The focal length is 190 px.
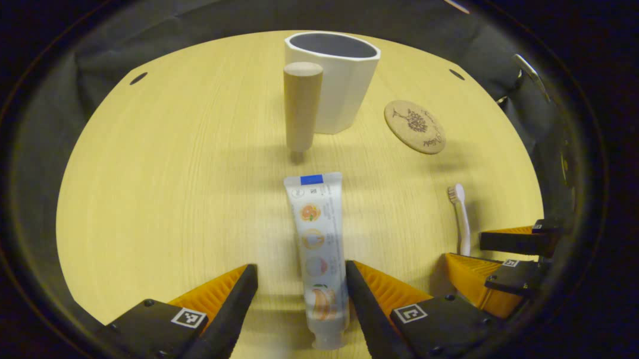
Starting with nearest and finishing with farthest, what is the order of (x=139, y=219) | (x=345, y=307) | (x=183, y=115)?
(x=345, y=307), (x=139, y=219), (x=183, y=115)

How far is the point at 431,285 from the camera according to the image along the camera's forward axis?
16.0 cm

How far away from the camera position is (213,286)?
93mm

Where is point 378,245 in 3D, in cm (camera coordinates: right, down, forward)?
(6.0, 7.2, 17.3)

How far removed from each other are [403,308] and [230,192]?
7.18 inches

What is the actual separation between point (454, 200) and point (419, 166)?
7.0cm

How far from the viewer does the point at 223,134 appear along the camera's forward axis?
0.203m

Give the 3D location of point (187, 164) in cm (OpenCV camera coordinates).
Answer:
(-15.1, -2.2, 18.2)

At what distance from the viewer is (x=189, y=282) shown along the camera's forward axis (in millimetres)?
131

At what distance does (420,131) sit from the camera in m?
0.237

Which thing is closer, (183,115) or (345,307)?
(345,307)

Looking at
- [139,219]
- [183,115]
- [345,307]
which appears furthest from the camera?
[183,115]

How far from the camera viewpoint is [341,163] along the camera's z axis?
20.5 centimetres

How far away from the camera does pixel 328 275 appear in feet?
0.426

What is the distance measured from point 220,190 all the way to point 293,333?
185 millimetres

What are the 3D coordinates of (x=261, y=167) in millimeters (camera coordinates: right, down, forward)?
(-60, -14, 192)

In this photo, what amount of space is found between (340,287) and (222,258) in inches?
4.38

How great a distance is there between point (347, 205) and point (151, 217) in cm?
22.0

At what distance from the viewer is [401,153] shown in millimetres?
221

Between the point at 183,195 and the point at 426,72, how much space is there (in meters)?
0.557

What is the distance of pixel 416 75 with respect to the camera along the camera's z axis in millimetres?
321

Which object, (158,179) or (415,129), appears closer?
(158,179)

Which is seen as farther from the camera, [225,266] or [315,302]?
[225,266]
